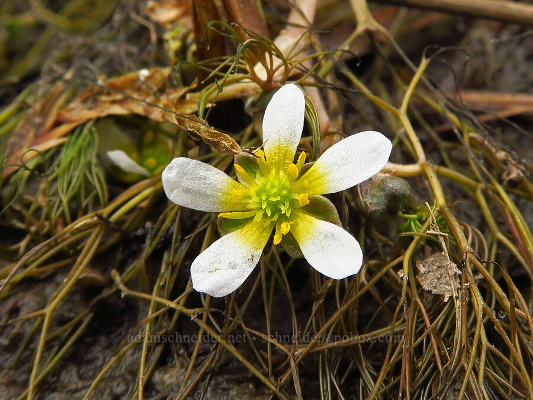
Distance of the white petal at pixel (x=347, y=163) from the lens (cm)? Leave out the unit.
3.8
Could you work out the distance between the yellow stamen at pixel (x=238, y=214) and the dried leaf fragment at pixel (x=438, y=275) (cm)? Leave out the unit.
1.3
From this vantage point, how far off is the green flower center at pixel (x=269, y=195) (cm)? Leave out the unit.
3.8
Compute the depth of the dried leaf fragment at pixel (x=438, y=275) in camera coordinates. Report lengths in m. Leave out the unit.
0.039
